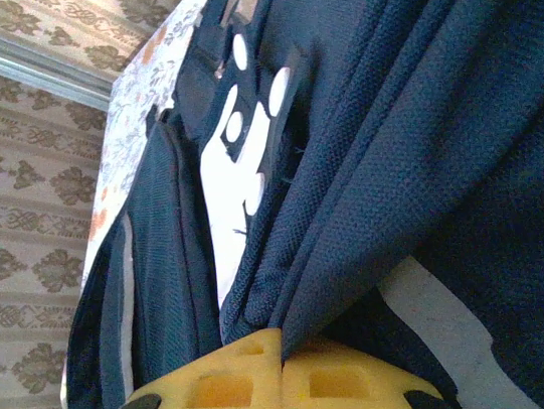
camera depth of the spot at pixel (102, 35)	60.1 centimetres
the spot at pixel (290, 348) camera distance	7.5 centimetres
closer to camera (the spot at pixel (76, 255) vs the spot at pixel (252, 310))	the spot at pixel (252, 310)
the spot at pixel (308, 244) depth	8.3 centimetres
